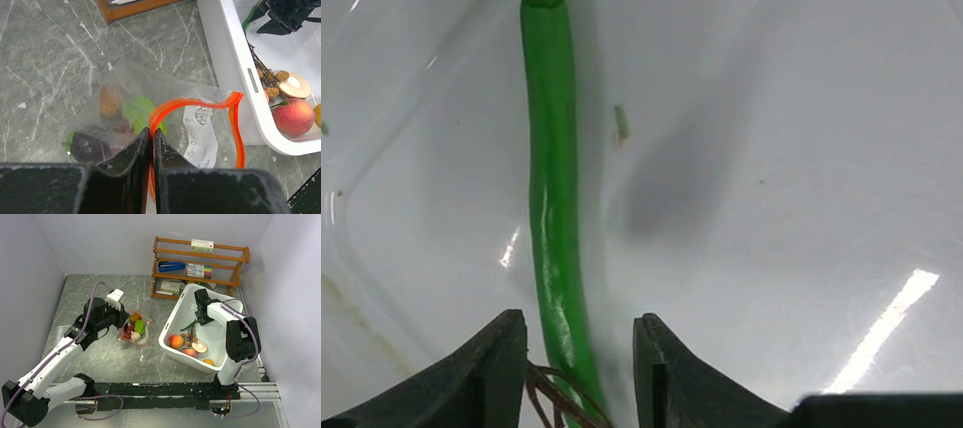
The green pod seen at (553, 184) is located 4.3cm from the end effector's fingertips.
